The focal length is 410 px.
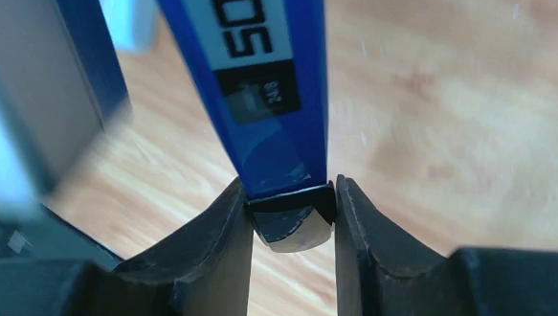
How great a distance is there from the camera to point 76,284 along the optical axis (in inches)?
1.42

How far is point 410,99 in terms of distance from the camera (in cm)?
23.5

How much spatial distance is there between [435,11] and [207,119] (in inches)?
6.29

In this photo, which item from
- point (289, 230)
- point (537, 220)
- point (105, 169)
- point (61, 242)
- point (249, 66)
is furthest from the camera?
point (61, 242)

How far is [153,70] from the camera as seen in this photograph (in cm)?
29.4

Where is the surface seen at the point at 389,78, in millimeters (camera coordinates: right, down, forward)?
(65, -47, 238)

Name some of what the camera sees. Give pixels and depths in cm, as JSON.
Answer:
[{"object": "stapler", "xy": [254, 36], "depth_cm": 7.5}]

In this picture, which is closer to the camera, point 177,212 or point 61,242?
point 177,212

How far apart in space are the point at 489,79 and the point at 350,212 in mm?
159

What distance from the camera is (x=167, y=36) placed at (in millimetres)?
288

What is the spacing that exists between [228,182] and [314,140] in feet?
0.607

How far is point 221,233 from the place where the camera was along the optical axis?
9.4cm

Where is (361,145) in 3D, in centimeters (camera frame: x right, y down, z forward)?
(5.0, -0.8, 24.8)

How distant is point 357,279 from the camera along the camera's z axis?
0.246 feet

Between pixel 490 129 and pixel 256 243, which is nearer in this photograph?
pixel 490 129

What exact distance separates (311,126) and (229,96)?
0.077 feet

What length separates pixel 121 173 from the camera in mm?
314

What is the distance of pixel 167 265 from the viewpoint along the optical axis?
0.075m
